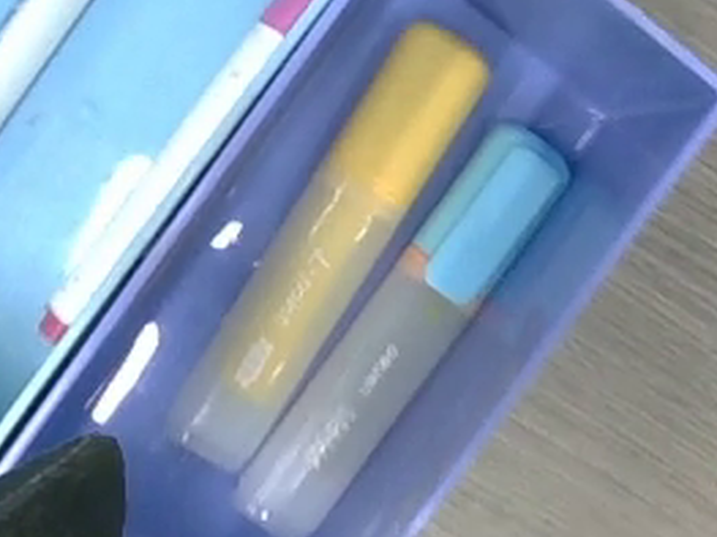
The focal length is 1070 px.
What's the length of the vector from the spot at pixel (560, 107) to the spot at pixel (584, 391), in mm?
75mm

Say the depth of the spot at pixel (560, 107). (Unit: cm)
27.1cm

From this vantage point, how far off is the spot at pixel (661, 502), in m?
0.285m

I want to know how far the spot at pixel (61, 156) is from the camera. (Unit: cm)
27.2cm

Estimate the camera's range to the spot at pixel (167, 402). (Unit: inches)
10.8in

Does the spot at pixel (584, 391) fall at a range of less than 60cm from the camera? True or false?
true

